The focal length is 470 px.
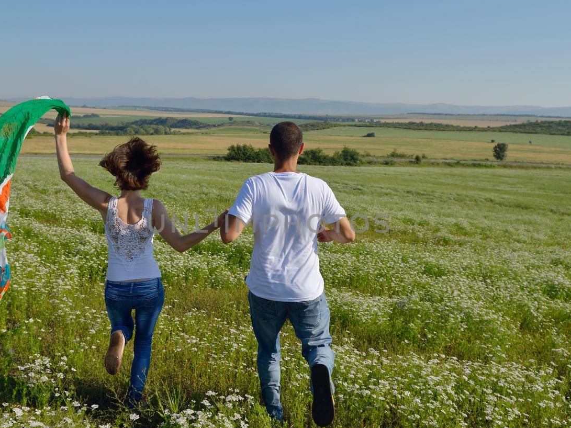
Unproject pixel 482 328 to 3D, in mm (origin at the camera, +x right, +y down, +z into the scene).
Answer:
(2923, 1701, 7118)

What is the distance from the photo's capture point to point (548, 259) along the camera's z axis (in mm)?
14024

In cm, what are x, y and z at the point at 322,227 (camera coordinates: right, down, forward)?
(32, 12, 423)

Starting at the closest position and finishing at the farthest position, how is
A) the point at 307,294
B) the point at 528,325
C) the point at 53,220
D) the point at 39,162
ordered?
the point at 307,294 → the point at 528,325 → the point at 53,220 → the point at 39,162

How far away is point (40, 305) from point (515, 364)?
595cm

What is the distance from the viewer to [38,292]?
6354 millimetres

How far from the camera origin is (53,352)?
4.90 meters

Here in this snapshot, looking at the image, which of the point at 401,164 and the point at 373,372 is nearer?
the point at 373,372

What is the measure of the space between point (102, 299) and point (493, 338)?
221 inches

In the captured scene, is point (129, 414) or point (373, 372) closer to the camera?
point (129, 414)

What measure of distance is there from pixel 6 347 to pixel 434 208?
975 inches

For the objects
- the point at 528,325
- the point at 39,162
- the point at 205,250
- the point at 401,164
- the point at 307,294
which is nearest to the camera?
the point at 307,294

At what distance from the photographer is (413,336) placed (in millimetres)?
6582

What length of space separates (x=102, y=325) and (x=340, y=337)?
121 inches

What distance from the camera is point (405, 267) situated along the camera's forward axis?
10.8 m

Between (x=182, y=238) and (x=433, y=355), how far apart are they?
12.4 feet

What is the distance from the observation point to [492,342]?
660cm

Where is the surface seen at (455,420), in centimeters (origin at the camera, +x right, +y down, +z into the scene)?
(155, 188, 435)

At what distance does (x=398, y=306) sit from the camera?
7627 millimetres

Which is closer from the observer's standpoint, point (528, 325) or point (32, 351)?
point (32, 351)

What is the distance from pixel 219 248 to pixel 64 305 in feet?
17.0

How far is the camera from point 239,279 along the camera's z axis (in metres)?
8.52

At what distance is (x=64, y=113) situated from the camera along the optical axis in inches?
168
